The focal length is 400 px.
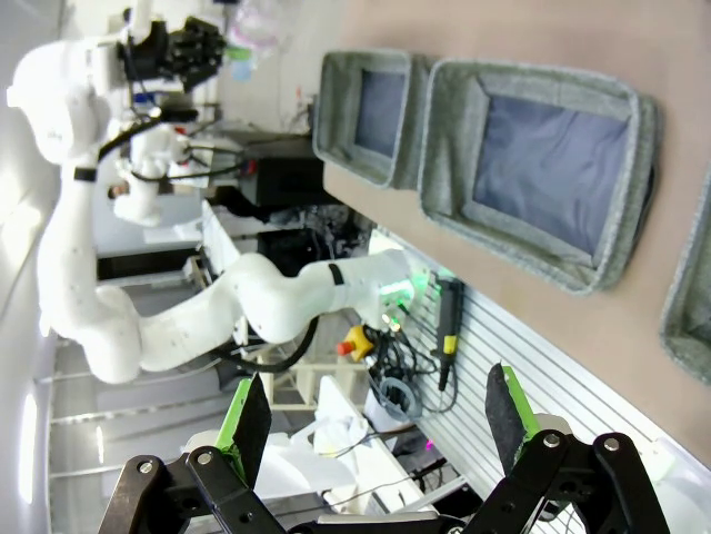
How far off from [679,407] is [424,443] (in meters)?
1.47

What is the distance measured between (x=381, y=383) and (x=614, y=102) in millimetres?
857

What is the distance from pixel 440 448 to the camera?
937 millimetres

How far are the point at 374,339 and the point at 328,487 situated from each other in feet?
1.35

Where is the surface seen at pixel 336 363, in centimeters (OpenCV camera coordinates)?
(-9.6, 50.9, 236.4)

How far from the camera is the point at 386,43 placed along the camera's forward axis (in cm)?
69.3

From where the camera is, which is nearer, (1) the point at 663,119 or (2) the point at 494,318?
(1) the point at 663,119

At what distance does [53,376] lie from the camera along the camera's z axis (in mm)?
2967

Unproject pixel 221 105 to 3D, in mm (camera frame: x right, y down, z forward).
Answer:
(-1888, -2469, 5358)

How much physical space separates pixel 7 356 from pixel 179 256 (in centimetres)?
296.8

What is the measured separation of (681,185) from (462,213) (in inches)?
12.48

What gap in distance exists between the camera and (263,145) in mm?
2038

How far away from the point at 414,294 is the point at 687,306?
662mm

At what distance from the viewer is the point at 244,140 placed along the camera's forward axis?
2190 mm

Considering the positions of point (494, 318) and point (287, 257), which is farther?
point (287, 257)

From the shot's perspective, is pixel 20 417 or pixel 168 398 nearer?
pixel 20 417

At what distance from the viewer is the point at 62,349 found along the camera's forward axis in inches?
131.43

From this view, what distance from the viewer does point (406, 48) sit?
25.50 inches

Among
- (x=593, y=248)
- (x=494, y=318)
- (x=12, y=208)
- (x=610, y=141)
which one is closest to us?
(x=610, y=141)

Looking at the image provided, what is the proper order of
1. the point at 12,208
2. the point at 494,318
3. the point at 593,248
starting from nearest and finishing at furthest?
the point at 593,248, the point at 494,318, the point at 12,208

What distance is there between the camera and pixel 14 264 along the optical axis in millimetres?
2794

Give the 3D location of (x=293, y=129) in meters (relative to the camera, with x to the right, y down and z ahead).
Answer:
(-0.490, -1.227, 3.261)

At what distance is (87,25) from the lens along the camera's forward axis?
13.454ft
